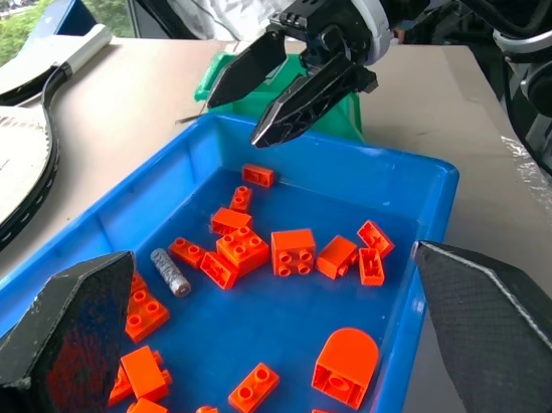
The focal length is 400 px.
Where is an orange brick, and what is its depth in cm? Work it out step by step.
Pixel: (246, 397)
Edge pixels: (236, 409), (271, 371)
Size in the image = sqrt((271 - 236)^2 + (409 - 371)^2) = 52 px
Real size ≈ 2.9 cm
Distance = focal length * real size / size in the image = 400 * 2.9 / 52 = 22.3 cm
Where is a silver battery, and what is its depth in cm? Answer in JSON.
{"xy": [173, 276], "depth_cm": 28.4}
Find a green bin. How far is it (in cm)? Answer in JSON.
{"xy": [343, 121], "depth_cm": 35.1}
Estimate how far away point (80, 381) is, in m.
0.07
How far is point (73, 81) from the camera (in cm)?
57.5
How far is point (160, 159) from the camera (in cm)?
31.4
